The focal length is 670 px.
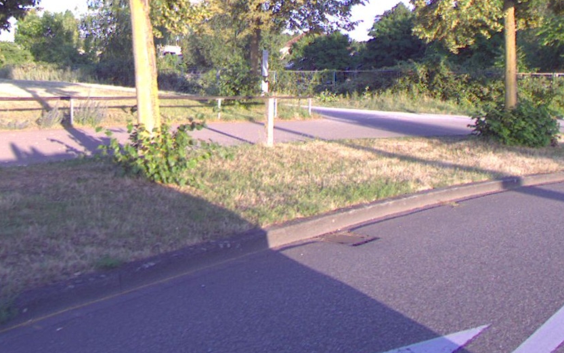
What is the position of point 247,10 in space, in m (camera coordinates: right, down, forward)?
(-1.06, -4.97, 20.79)

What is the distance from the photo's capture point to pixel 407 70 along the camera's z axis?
34.1 m

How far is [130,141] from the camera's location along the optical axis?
8038mm

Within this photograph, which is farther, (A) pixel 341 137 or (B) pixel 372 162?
(A) pixel 341 137

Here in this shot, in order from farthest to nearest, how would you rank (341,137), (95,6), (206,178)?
1. (341,137)
2. (206,178)
3. (95,6)

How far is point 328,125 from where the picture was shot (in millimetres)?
18046

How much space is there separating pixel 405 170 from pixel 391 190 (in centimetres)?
227

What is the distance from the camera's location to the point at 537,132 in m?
15.4

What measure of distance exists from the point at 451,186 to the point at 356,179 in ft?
3.93

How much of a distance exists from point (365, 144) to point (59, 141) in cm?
622

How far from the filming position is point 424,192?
8931mm

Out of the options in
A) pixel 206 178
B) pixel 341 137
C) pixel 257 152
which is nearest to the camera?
pixel 206 178

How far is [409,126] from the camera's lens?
1893 cm

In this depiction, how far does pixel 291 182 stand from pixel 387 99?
20.6 meters

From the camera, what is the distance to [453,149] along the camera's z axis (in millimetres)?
14607

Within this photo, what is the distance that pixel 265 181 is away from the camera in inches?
350

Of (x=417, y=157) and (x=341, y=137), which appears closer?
(x=417, y=157)

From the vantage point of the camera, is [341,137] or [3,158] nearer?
[3,158]

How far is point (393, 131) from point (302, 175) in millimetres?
8058

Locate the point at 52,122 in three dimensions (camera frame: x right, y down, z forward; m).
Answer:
(-5.02, -1.10, 14.18)

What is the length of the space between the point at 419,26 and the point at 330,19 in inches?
293

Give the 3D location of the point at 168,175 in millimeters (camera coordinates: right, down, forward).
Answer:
(-1400, -7, 8240)

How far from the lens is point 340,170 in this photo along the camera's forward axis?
10.5 m
